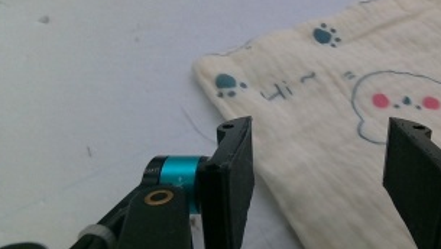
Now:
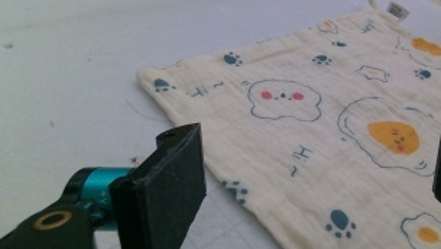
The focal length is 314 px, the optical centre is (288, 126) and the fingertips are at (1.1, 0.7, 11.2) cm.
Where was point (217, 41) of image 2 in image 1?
[304, 1]
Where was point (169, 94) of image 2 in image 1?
[238, 101]
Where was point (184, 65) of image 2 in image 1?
[256, 46]
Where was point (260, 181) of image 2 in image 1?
out of view
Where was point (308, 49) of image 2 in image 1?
[438, 13]
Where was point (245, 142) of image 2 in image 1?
[351, 188]
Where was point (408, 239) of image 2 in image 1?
out of view
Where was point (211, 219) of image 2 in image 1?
out of view
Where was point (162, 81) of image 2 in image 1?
[227, 79]
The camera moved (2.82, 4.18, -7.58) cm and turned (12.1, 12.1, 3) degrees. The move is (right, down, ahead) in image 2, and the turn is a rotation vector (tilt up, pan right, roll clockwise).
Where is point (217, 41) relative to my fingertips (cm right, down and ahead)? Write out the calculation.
In image 1: (304, 1)
Lens distortion: small
Without the rotation = (304, 1) rotated by (-12.1, -12.1, -3) degrees = (233, 73)
Shift in y = 73 − 41 = 32 px
Pixels from centre = 73 − 126 = -53 px
Depth = (focal length × move down − pixels from centre × move ahead) ÷ shift = (314 × 4.18 − (-53) × (-7.58)) ÷ 32 = (1312.52 − 401.74) ÷ 32 = 910.78 ÷ 32 = 28.5 cm
Right of the camera = (x − centre x) × depth ÷ focal length = (217 − 288) × 28.5 ÷ 314 = -6.4 cm
Down from the camera = (y − centre y) × depth ÷ focal length = (41 − 126) × 28.5 ÷ 314 = -7.7 cm
From the fingertips = (right, down, depth) − fingertips = (-6.4, -7.7, 28.5) − (1.1, 0.7, 11.2) = (-7.5, -8.4, 17.3) cm
Between the fingers? no
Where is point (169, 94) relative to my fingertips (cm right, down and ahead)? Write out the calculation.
In image 1: (238, 101)
Lens distortion: small
Without the rotation = (238, 101) rotated by (-12.1, -12.1, -3) degrees = (166, 173)
Shift in y = 173 − 94 = 79 px
Pixels from centre = 173 − 126 = 47 px
Depth = (focal length × move down − pixels from centre × move ahead) ÷ shift = (314 × 4.18 − 47 × (-7.58)) ÷ 79 = (1312.52 − (-356.26)) ÷ 79 = 1668.78 ÷ 79 = 21.1 cm
Right of the camera = (x − centre x) × depth ÷ focal length = (169 − 288) × 21.1 ÷ 314 = -8.0 cm
Down from the camera = (y − centre y) × depth ÷ focal length = (94 − 126) × 21.1 ÷ 314 = -2.2 cm
From the fingertips = (right, down, depth) − fingertips = (-8.0, -2.2, 21.1) − (1.1, 0.7, 11.2) = (-9.1, -2.9, 9.9) cm
Between the fingers? no
